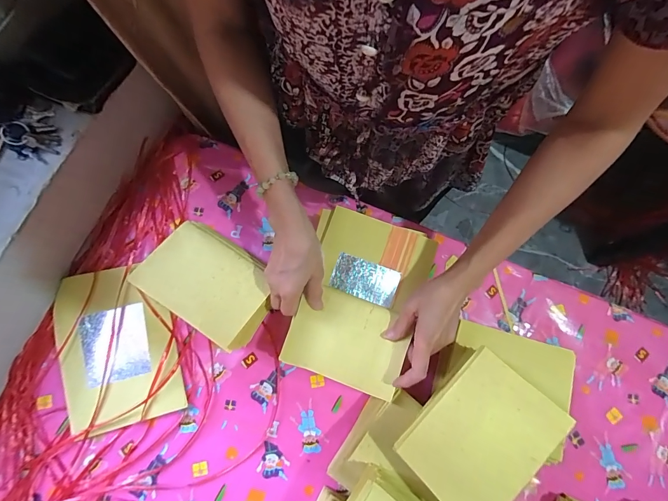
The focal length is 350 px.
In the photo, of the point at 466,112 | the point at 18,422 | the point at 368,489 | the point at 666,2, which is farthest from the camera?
the point at 18,422

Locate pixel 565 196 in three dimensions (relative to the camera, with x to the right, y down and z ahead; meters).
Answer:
(0.241, -0.056, 0.364)

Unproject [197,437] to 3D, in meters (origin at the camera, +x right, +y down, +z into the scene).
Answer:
(-0.201, 0.276, 0.524)

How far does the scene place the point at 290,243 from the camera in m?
0.42

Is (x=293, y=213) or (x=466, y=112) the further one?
(x=293, y=213)

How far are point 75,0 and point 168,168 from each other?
23.1 centimetres

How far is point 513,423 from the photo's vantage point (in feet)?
1.26

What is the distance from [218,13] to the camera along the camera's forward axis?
1.108 feet

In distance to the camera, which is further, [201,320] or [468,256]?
[201,320]

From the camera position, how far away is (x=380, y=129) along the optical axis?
361 millimetres

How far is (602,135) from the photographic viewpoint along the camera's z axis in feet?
1.08

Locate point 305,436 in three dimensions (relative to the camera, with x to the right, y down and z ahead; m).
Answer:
(-0.042, 0.276, 0.522)

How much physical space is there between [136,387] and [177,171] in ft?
1.13

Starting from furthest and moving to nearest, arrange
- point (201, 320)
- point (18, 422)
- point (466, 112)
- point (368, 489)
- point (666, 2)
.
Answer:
point (18, 422) → point (201, 320) → point (368, 489) → point (466, 112) → point (666, 2)

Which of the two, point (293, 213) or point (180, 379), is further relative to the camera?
point (180, 379)

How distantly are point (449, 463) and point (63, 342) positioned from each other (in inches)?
21.85

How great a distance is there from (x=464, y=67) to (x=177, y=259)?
41.8 centimetres

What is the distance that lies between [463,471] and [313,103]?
16.84 inches

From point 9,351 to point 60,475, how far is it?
19.3cm

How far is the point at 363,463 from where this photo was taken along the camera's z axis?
44.4 centimetres

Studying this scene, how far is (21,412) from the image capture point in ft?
1.71

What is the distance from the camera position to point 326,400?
0.53 metres

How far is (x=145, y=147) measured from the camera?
0.61m
